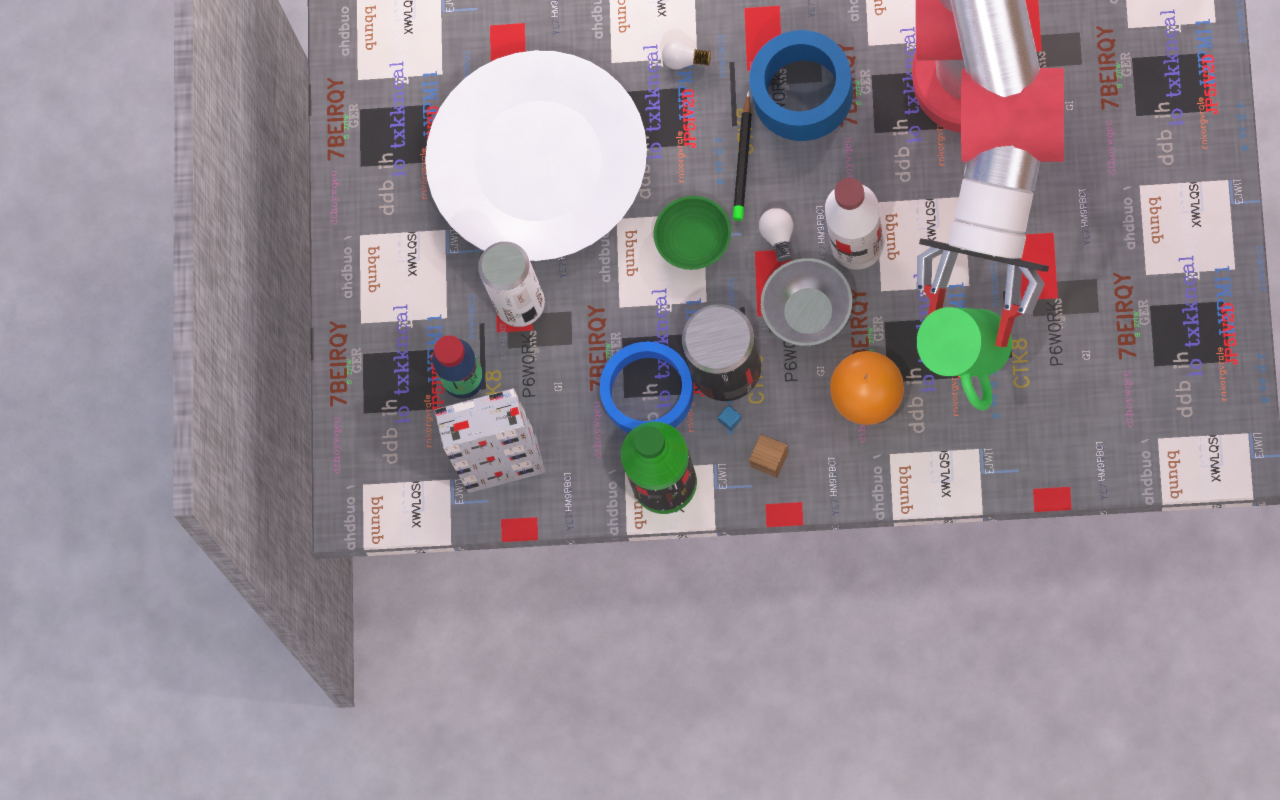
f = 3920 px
The plate seen at (536,154) has a depth from the camera of 4.19 m.
From the look of it, the bowl seen at (692,232) is 4.14 m from the camera.
Pixel (422,50) sits 4.24 m from the camera.
The camera is separated from the bottle seen at (854,224) by 3.99 m.
Between the bowl seen at (692,232) and the plate seen at (536,154), the distance is 0.19 m.
Measured from the camera, pixel (840,382) is 4.02 m away.
The distance from the camera to pixel (488,401) is 3.93 m.
